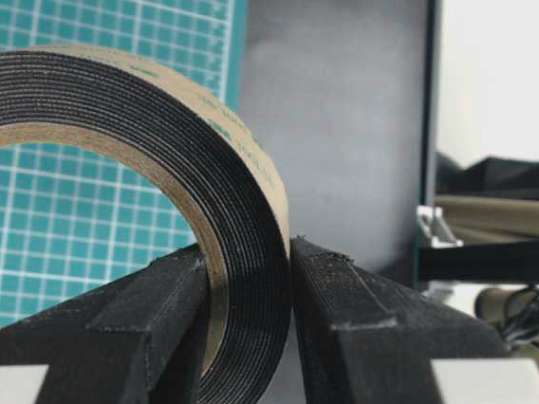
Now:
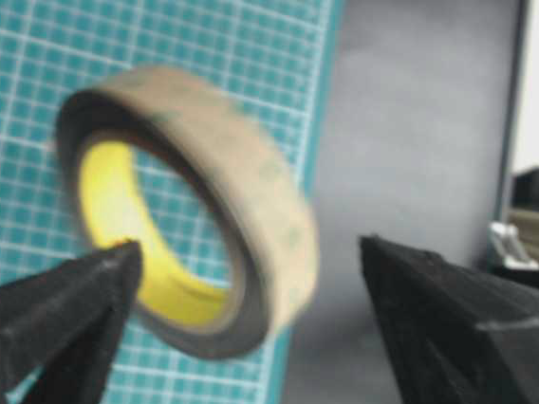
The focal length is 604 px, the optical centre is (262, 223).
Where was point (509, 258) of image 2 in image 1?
[435, 240]
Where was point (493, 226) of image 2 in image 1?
[420, 210]
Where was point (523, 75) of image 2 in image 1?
[437, 59]
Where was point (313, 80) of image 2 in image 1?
[223, 73]
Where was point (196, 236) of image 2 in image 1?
[110, 238]
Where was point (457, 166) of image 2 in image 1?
[378, 152]
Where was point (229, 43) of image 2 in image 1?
[132, 41]
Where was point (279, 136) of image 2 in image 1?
hidden
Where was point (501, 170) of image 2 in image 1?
[423, 154]
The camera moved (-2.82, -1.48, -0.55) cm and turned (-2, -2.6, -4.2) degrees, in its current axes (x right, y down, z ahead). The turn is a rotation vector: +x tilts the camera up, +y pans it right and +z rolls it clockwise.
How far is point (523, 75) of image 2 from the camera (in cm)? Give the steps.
Same point in image 1: (437, 59)
Lens distortion: small
Without the rotation = (437, 59) rotated by (2, 2.6, 4.2) degrees = (482, 48)
Shift in x = 482 - 523 = -41 px
Pixels from centre = 482 - 262 = 220 px
Depth = (focal length * move right - pixels from centre * move ahead) / shift = (604 * (-2.82) - 220 * (-0.55)) / (-41) = (-1703.28 - (-121)) / (-41) = -1582.28 / (-41) = 38.6 cm
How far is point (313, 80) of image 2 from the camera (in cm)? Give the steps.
Same point in image 1: (223, 73)
Lens distortion: small
Without the rotation = (223, 73) rotated by (2, 2.6, 4.2) degrees = (262, 49)
Shift in x = 262 - 313 = -51 px
Pixels from centre = 262 - 262 = 0 px
Depth = (focal length * move right - pixels from centre * move ahead) / shift = (604 * (-2.82) - 0 * (-0.55)) / (-51) = (-1703.28 - 0) / (-51) = -1703.28 / (-51) = 33.4 cm
